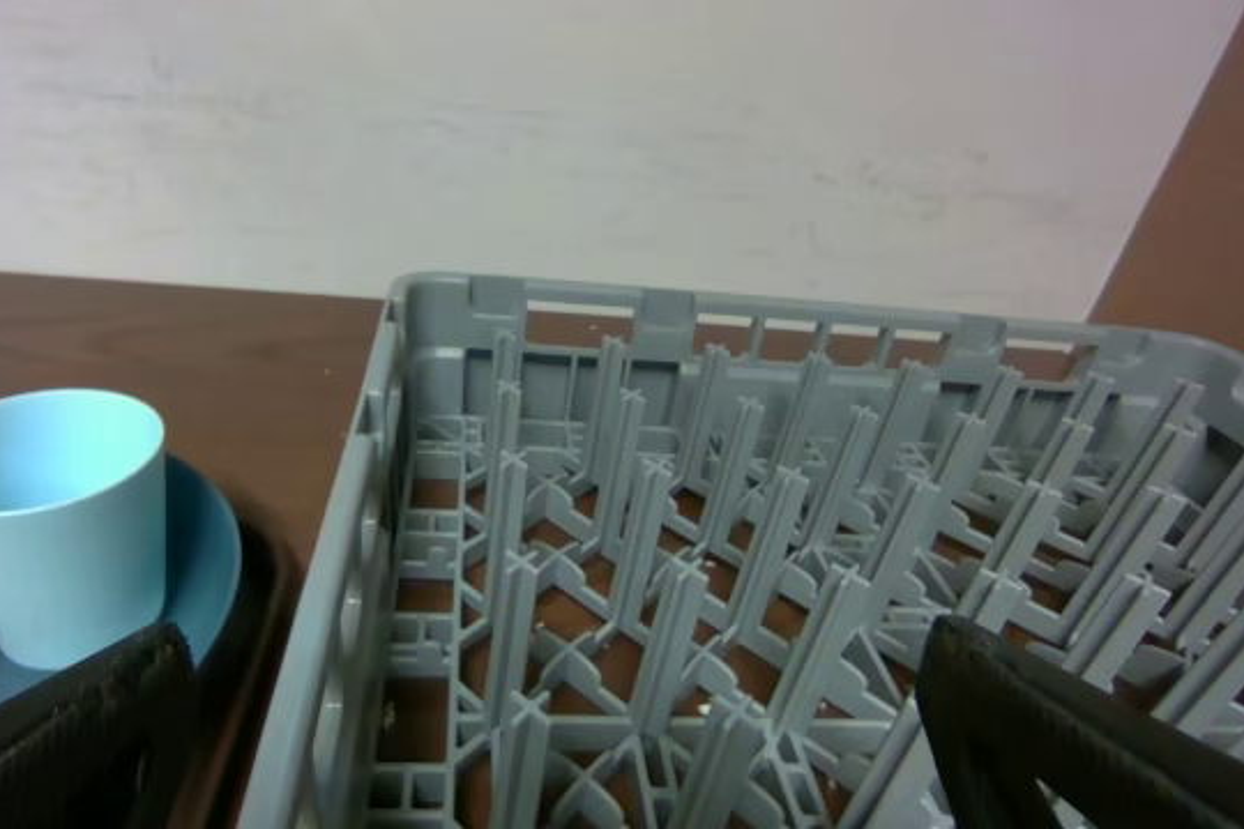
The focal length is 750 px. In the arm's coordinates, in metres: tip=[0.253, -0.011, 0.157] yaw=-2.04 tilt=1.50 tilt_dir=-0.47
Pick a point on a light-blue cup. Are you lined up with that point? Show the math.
Light-blue cup: pixel (31, 482)
Where the gripper would land if lowered vertically: below the image
Error right in the image ~ -0.184 m
Error up in the image ~ 0.162 m
Image right, in the arm's axes = (cos(yaw), sin(yaw)) = (cos(-2.04), sin(-2.04)) = (-0.452, -0.892)
Image up, in the arm's axes = (-sin(yaw), cos(yaw)) = (0.892, -0.452)
Move = error right * image right + error up * image up = -0.184 * (-0.452, -0.892) + 0.162 * (0.892, -0.452) = (0.228, 0.091) m
Goal = tip + move = (0.253, -0.011) + (0.228, 0.091) = (0.481, 0.080) m
Distance to move = sqrt(0.228**2 + 0.091**2) = 0.245 m
Lined up (within 0.02 m)? 0.245 >= 0.02, so no
